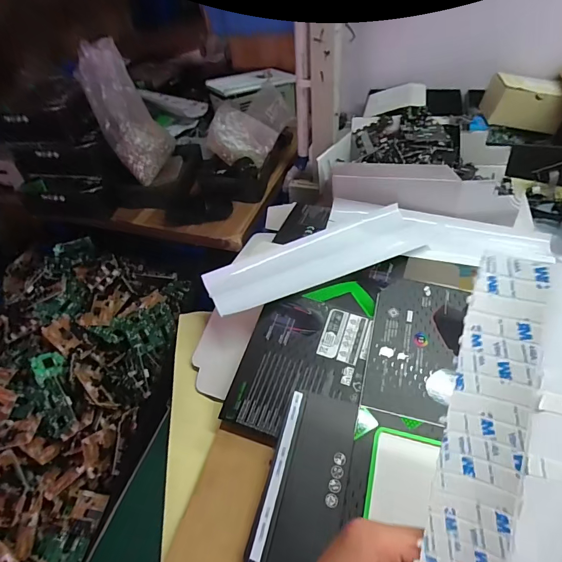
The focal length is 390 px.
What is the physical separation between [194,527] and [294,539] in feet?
0.310

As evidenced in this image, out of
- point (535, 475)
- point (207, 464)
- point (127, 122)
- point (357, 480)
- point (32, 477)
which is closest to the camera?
point (535, 475)

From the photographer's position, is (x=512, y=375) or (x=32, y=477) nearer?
(x=512, y=375)

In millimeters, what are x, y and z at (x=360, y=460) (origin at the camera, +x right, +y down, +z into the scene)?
(72, 163, 356)

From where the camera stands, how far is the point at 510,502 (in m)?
0.219

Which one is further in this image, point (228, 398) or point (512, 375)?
point (228, 398)

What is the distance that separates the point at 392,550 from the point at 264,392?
0.202m

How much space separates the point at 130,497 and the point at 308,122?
23.40 inches

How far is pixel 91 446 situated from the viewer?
49.6 centimetres

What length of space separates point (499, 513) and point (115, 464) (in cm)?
45.0

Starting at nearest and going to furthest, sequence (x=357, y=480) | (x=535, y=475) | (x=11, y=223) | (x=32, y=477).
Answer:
(x=535, y=475) < (x=357, y=480) < (x=32, y=477) < (x=11, y=223)

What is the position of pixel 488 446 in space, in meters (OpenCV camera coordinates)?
(0.121, 0.096, 0.227)

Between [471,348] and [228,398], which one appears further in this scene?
[228,398]

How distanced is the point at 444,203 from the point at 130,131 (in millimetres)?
525

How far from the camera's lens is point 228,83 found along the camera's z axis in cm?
84.8

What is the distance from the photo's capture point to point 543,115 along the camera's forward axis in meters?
0.690

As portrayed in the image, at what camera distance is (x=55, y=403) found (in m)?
0.535

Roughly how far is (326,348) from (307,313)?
0.144ft

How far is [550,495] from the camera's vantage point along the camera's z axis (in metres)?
0.215

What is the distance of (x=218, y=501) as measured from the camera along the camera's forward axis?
368 mm

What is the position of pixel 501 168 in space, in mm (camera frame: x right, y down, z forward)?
(362, -184, 643)

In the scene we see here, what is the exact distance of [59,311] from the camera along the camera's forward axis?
0.652 metres

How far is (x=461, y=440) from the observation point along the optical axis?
0.754 ft
